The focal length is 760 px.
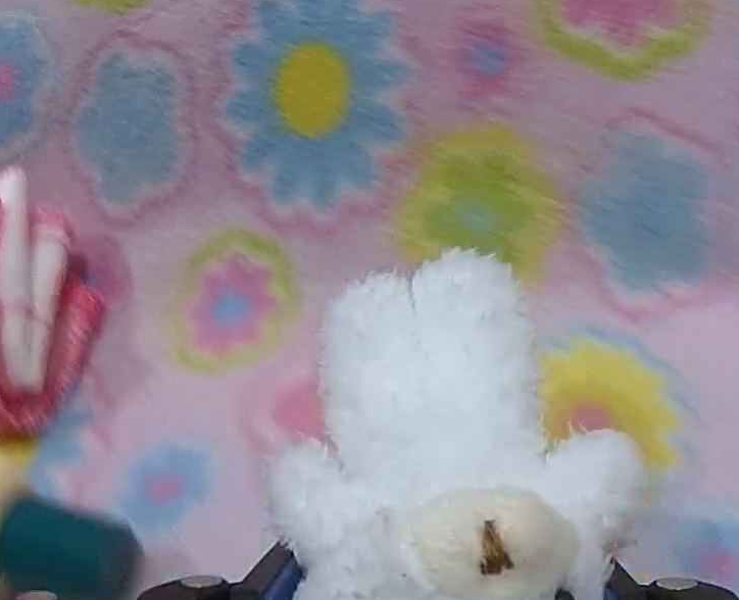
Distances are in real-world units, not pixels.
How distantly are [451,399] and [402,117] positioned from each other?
131 mm

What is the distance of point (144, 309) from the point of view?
0.846ft

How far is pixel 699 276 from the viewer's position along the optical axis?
0.228 m

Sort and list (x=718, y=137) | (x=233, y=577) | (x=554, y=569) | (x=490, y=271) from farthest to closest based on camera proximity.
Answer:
1. (x=718, y=137)
2. (x=233, y=577)
3. (x=490, y=271)
4. (x=554, y=569)

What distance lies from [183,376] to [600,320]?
0.433ft

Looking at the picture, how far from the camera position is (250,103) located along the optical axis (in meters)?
0.244

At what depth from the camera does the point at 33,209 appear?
24.2 centimetres

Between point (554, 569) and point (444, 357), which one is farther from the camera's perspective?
point (444, 357)

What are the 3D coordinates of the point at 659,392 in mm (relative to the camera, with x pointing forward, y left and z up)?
(205, -82, -26)

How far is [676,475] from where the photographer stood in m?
0.182

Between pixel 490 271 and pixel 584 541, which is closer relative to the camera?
pixel 584 541

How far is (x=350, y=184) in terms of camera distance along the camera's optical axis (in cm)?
24.4

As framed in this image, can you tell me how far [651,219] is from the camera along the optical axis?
0.228 metres

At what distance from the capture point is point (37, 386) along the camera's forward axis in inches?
8.87

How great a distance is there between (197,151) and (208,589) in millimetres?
181

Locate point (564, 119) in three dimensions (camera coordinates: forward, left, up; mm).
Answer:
(228, -60, 57)

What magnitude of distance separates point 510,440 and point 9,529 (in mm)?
124

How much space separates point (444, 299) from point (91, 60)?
176 mm

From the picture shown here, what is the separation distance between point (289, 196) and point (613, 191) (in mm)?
104

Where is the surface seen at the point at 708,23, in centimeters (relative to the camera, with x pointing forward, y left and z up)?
(21.6, -10.6, 9.1)

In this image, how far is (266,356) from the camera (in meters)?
0.238

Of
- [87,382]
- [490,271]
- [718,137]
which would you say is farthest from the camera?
[87,382]

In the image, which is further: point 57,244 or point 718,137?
point 57,244
